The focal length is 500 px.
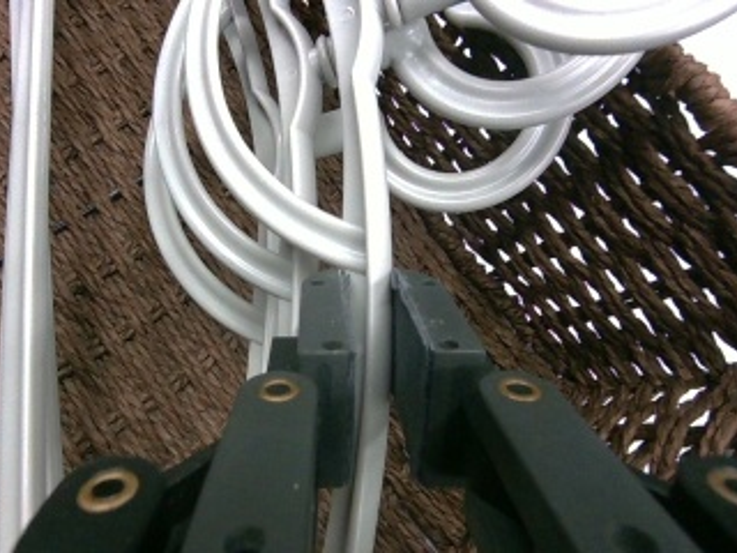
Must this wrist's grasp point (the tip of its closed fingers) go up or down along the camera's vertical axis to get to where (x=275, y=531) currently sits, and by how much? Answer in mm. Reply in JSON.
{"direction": "down", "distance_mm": 16}

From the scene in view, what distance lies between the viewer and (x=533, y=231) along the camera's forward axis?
0.608 feet

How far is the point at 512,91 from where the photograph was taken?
97 mm

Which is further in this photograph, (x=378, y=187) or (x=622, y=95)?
(x=622, y=95)

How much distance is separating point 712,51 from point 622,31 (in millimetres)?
326

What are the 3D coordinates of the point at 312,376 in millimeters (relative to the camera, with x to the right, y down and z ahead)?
(-8, 15, 73)

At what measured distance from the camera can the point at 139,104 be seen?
0.658 ft

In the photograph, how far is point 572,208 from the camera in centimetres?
16.9

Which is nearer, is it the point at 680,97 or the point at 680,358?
the point at 680,97

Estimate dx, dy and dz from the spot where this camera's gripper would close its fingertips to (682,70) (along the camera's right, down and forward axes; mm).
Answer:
(74, -56, 10)

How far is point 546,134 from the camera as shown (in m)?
0.113

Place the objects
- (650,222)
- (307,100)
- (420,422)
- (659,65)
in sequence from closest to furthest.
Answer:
(420,422) → (307,100) → (659,65) → (650,222)

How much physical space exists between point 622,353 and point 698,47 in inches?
10.53

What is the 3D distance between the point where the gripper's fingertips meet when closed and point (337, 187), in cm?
11.3

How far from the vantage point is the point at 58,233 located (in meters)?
0.178

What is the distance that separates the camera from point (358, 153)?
9.1 cm

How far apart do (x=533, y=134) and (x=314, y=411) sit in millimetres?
83

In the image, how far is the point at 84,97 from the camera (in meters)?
0.193

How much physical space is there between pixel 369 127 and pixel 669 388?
14.5 cm

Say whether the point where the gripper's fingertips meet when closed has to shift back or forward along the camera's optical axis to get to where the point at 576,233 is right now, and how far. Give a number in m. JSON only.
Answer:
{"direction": "forward", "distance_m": 0.058}

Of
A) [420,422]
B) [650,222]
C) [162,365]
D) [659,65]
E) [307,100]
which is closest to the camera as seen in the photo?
[420,422]

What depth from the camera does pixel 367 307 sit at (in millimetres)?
94

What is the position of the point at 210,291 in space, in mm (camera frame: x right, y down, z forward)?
(-35, 3, 108)

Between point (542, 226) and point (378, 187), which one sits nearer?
point (378, 187)

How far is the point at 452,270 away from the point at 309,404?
0.538ft

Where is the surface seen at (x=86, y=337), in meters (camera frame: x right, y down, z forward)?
(-0.101, 0.022, 0.171)

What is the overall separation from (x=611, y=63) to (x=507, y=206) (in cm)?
9.0
